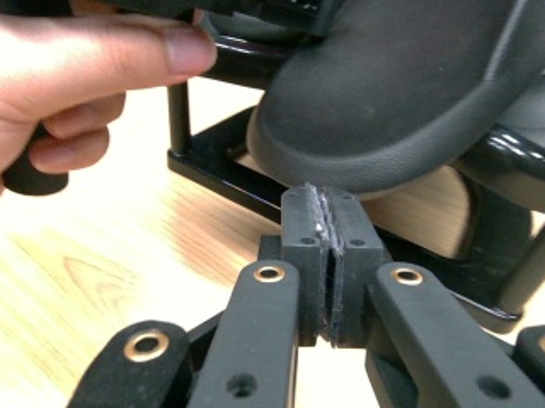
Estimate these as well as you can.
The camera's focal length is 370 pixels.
**Question:** Depth ordering question: the surface at (532, 254) in front of the surface at (409, 255) relative to the camera? (Y/N)
**Answer:** Y

**Question:** whats closer to the camera the surface at (28, 130) or the surface at (399, 276)
**Answer:** the surface at (399, 276)

**Question:** Which one is farther, camera-wise: the surface at (404, 294) or the surface at (116, 70)?
**Answer:** the surface at (116, 70)

**Question:** Find the distance between the surface at (413, 254) and the camera.
**Answer:** about 22.8 cm

**Question:** So how far is the surface at (116, 70) from the surface at (28, 130)?
**Answer:** about 3.3 cm

**Question:** Give an estimate of the distance between the surface at (532, 254) and the surface at (413, 254).
**Answer:** about 6.5 cm

